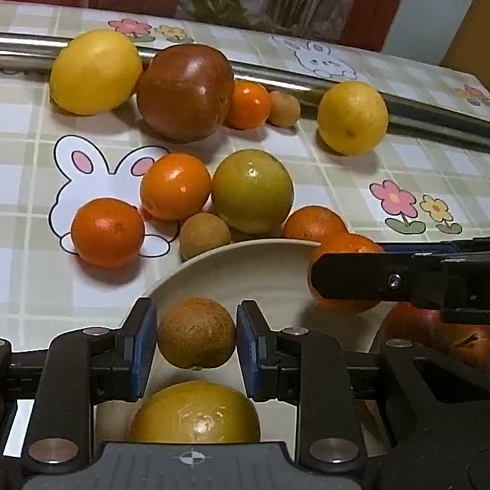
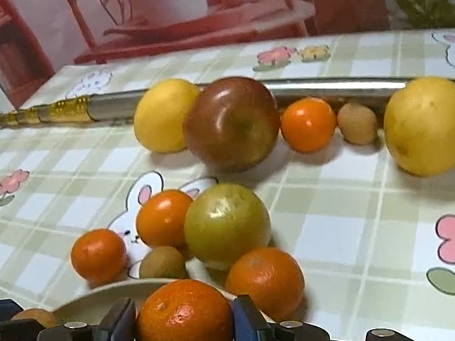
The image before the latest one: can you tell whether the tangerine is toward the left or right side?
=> left
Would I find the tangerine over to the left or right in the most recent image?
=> right
